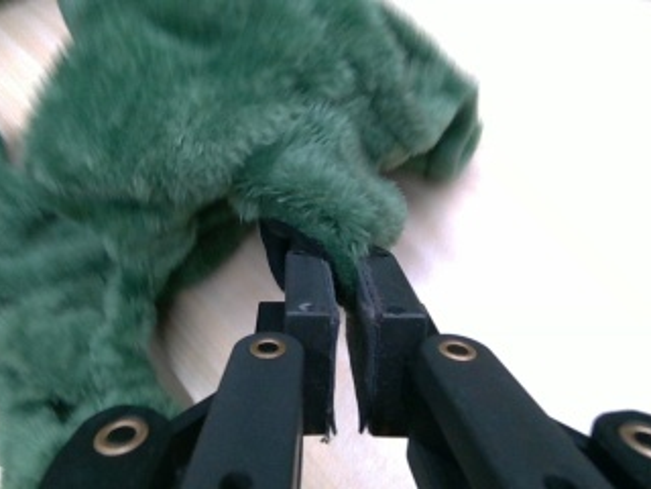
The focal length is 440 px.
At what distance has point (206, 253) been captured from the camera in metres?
0.185

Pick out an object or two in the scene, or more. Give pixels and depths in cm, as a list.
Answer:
- green garment (167, 131): 10.5 cm

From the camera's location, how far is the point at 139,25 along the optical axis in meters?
0.104

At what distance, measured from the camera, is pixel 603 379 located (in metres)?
0.169

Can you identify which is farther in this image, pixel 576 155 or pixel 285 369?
pixel 576 155

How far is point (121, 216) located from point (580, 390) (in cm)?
16.8

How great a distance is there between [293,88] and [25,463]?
0.118 m

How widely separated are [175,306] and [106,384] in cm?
5.3

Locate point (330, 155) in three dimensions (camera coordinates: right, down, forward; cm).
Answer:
(0.1, -2.2, 11.1)

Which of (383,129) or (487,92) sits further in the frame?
(487,92)

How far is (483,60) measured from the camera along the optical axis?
262 mm

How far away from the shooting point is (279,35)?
105mm

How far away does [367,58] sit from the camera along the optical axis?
0.121m

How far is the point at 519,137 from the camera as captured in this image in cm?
23.1

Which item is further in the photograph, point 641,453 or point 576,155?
point 576,155

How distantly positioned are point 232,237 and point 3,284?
8.8cm

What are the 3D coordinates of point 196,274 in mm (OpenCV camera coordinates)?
(-55, 13, 184)

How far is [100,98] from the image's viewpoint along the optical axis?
3.95 inches
